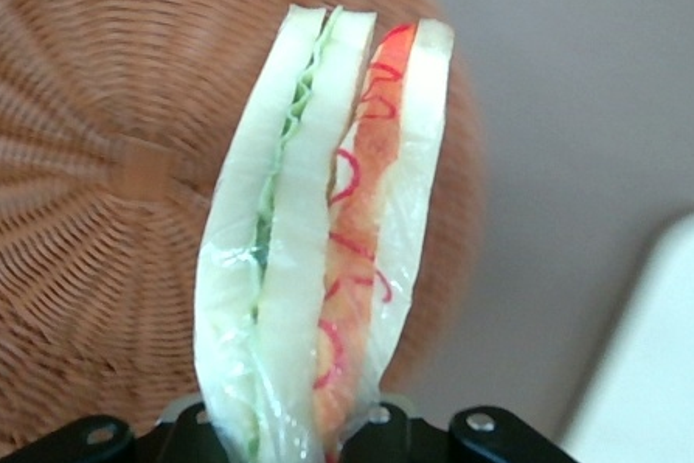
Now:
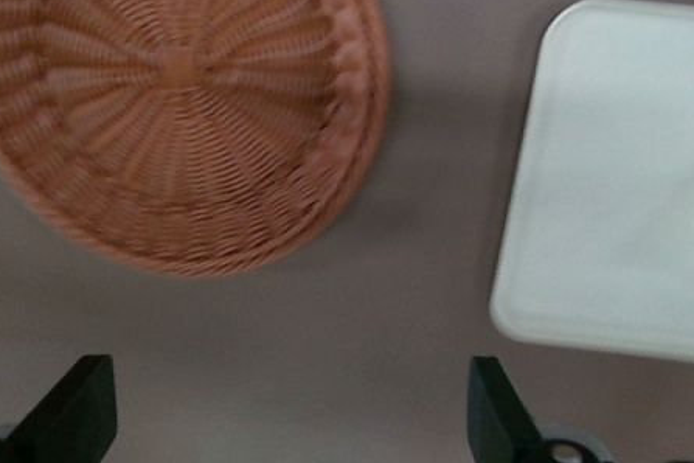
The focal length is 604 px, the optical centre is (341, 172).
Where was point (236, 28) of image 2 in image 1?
hidden
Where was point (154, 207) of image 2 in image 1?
[51, 356]
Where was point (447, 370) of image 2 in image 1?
out of view
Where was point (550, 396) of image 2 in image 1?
out of view
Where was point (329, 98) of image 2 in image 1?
hidden
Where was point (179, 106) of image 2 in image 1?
[129, 222]
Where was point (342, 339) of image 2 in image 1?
out of view
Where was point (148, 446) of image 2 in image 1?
out of view
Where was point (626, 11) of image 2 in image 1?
out of view
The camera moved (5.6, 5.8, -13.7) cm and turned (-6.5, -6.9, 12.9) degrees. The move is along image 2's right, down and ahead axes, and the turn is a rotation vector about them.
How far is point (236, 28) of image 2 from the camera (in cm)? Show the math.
Match in image 1: hidden, so can't triangulate
Depth by eye ≈ 42.3 cm
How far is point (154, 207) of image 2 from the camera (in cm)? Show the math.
Match in image 1: (51, 356)
Lens distortion: small
Without the rotation = (51, 356) rotated by (6.5, 6.9, -12.9) degrees = (180, 325)
Disparity in y = 325 - 207 = 118 px
Pixels from centre = 325 - 172 = 153 px
Depth = (focal length * move down - pixels from centre * move ahead) / disparity = (604 * 5.8 - 153 * (-13.7)) / 118 = (3503.2 - (-2096.1)) / 118 = 5599.3 / 118 = 47.5 cm
